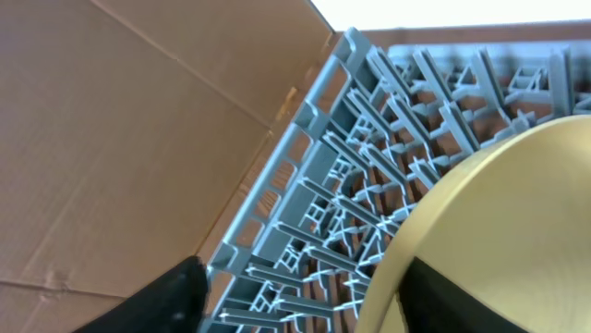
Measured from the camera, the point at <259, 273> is 0.336 m away.
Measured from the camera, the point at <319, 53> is 0.555 m away.
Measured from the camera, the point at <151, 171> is 0.453 m away.
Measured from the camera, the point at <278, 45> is 0.505 m away.
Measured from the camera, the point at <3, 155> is 0.349 m away.
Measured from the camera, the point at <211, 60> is 0.449 m away.
